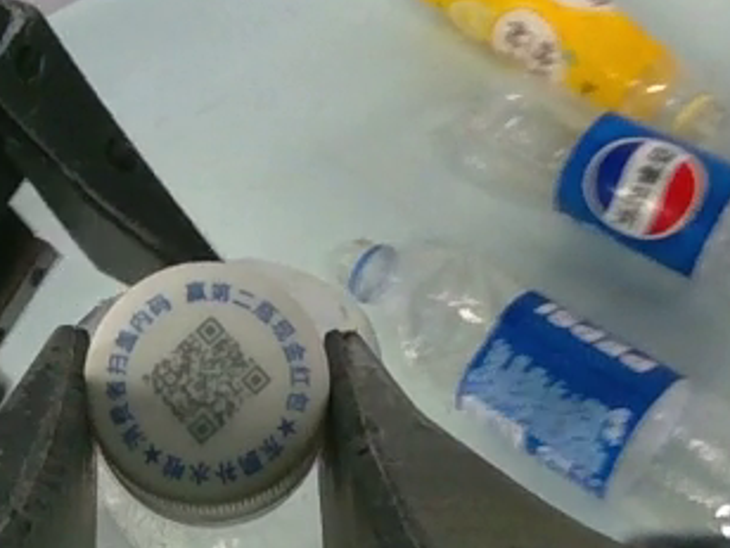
In real life, the one that is shorter in length out of the blue-capped bottle at pixel (702,468) and the white cap at pixel (207,366) is the white cap.
Pushing the white cap at pixel (207,366) to the blue-capped bottle at pixel (702,468) moves it, in depth from the camera, farther
With respect to the blue-capped bottle at pixel (702,468), the white cap at pixel (207,366) is positioned to the left in the frame.
The vertical direction in the picture that takes the blue-capped bottle at pixel (702,468) to the white cap at pixel (207,366) is up.
